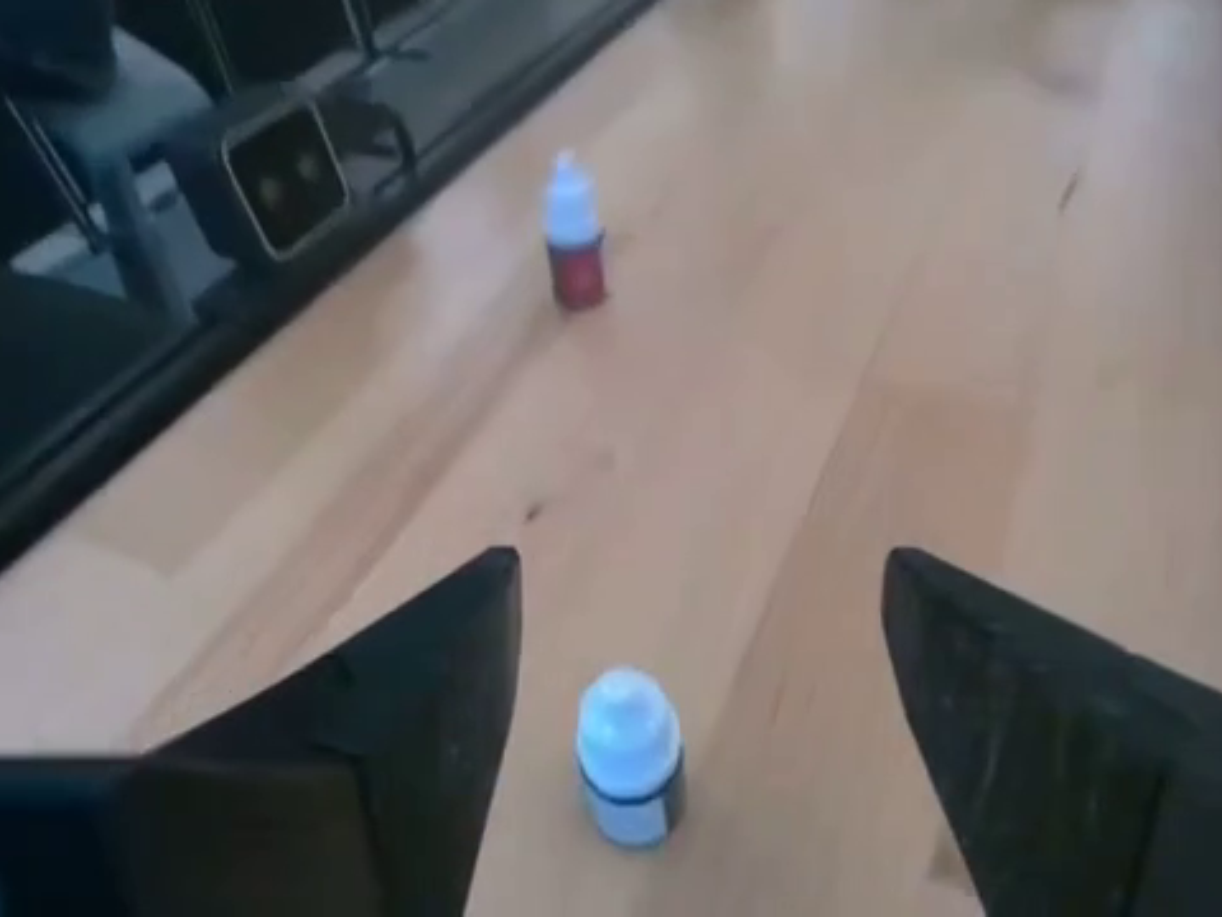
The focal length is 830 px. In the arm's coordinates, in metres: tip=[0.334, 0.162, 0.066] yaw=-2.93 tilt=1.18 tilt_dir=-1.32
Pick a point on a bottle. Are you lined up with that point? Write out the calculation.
Bottle: at (632, 755)
Going straight down, the gripper lands at: (720, 826)
Error right in the picture ≈ -0.014 m
Error up in the picture ≈ -0.003 m
Picture right, in the arm's axes = (cos(yaw), sin(yaw)) = (cos(-2.93), sin(-2.93)) = (-0.978, -0.210)
Picture up, in the arm's axes = (-sin(yaw), cos(yaw)) = (0.210, -0.978)
Move = error right × picture right + error up × picture up = -0.014 × (-0.978, -0.210) + (-0.003) × (0.210, -0.978) = (0.013, 0.006) m
Goal = tip + move = (0.334, 0.162) + (0.013, 0.006) = (0.347, 0.168) m
Length of the move = √(0.013² + 0.006²) = 0.014 m
Lined up (within 0.02 m)? 0.014 < 0.02, so yes
